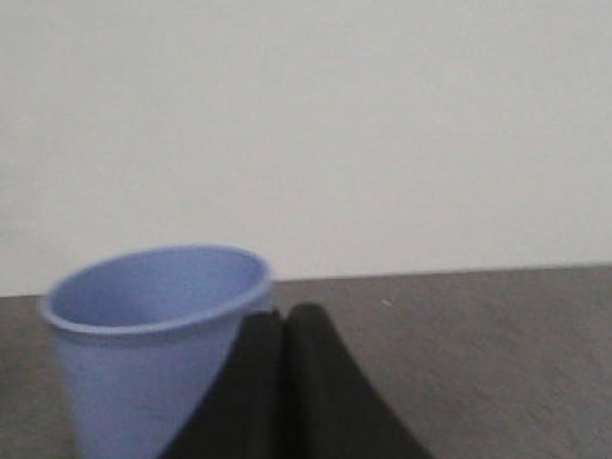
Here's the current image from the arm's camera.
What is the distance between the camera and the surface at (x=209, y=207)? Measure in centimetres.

I'd estimate 57.5 centimetres.

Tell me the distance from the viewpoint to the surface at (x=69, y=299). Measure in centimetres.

The surface at (x=69, y=299) sits about 31.1 centimetres away.

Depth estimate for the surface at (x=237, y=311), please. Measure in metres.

0.271 metres or so.

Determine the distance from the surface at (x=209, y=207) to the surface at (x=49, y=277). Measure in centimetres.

Roughly 13.0 centimetres in a straight line.

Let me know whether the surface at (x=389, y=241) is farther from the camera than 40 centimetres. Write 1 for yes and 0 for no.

1

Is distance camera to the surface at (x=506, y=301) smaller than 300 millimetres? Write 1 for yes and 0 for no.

0

